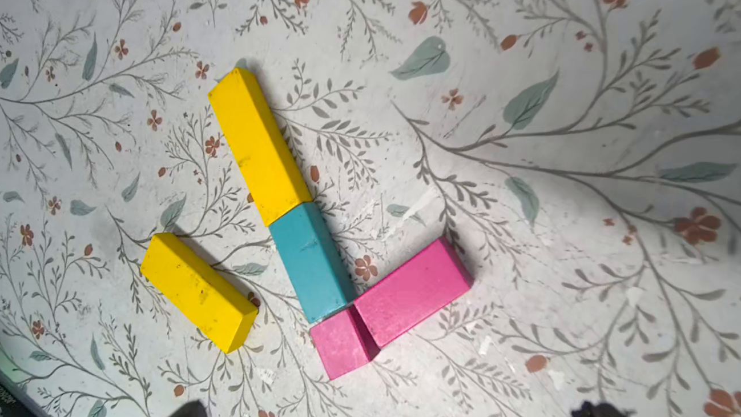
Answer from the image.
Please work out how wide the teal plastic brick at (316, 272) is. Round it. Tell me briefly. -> Roughly 0.03 m.
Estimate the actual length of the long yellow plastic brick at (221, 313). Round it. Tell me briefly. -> Estimated 0.09 m.
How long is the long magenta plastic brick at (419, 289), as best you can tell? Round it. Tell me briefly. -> Best guess, 0.06 m.
